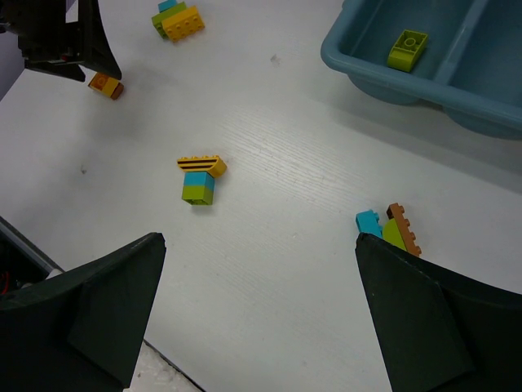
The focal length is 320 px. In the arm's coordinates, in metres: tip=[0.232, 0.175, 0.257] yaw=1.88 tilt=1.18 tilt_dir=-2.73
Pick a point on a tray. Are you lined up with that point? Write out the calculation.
Tray: at (367, 77)
Going straight down, the gripper lands at: (311, 276)
Error right in the picture ≈ 0.079 m
Error up in the picture ≈ 0.201 m
Picture right, in the arm's axes = (cos(yaw), sin(yaw)) = (cos(1.88), sin(1.88)) = (-0.304, 0.953)
Picture up, in the arm's axes = (-sin(yaw), cos(yaw)) = (-0.953, -0.304)
Move = error right * picture right + error up * picture up = 0.079 * (-0.304, 0.953) + 0.201 * (-0.953, -0.304) = (-0.216, 0.014) m
New position = tip + move = (0.232, 0.175) + (-0.216, 0.014) = (0.016, 0.189) m
Length of the move = sqrt((-0.216)^2 + 0.014^2) = 0.216 m
Lined up (within 0.02 m)? 0.216 >= 0.02, so no
